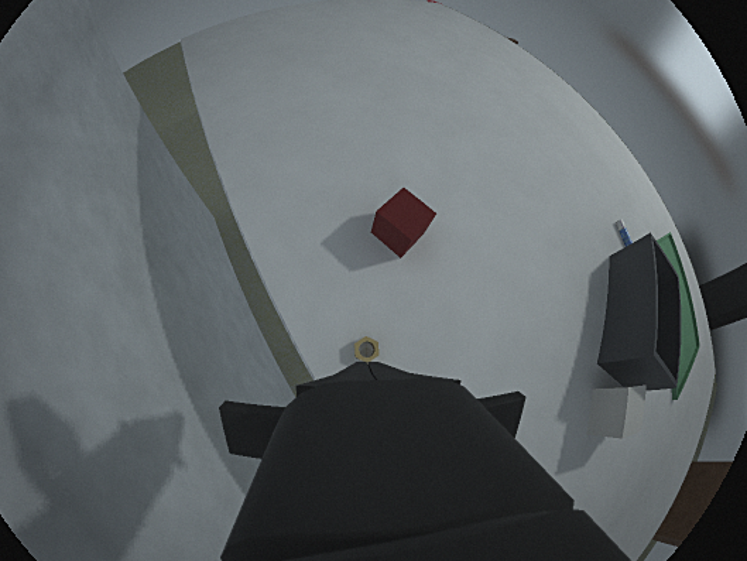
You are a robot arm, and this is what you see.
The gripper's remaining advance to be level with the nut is 4.6 cm.
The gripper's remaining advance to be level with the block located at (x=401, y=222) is 5.4 cm.
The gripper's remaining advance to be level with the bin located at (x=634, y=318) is 2.1 cm.
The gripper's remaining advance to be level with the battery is 10.6 cm.
